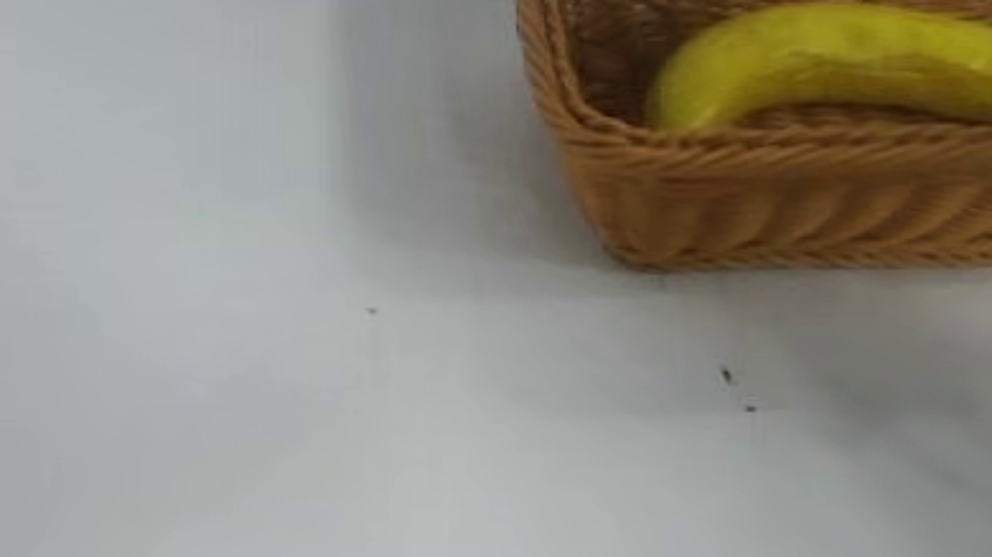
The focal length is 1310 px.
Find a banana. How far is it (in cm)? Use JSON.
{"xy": [873, 64], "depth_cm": 44.4}
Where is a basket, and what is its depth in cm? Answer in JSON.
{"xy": [886, 212], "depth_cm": 40.0}
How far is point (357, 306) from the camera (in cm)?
41.8
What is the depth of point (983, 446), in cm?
40.0
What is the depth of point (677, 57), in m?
0.45
